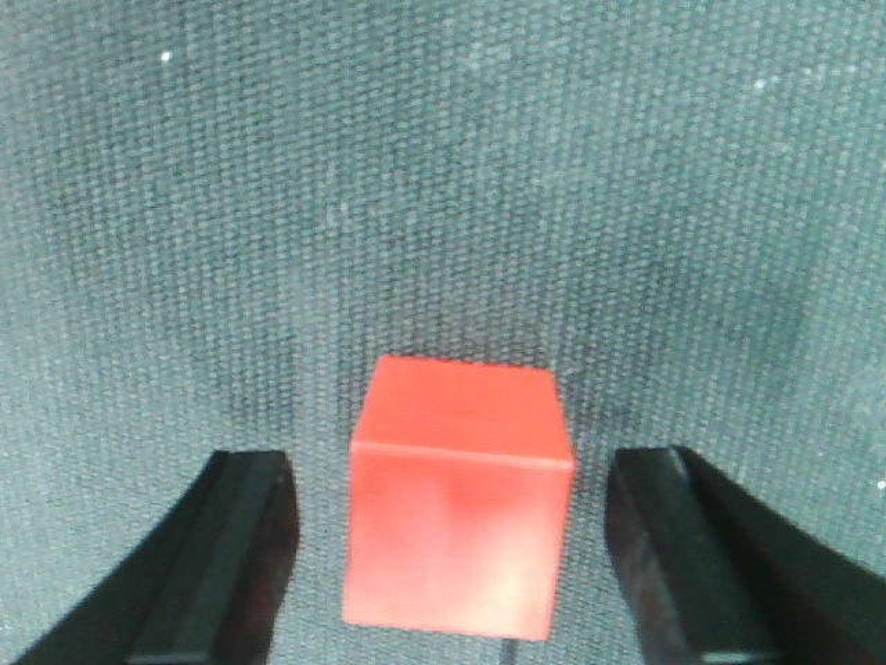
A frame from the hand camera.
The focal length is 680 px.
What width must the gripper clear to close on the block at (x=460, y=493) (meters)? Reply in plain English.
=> Width-wise, the block at (x=460, y=493) comes in at 0.033 meters.
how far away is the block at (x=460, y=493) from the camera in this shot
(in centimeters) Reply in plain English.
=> The z-distance from the camera to the block at (x=460, y=493) is 10.2 centimeters.
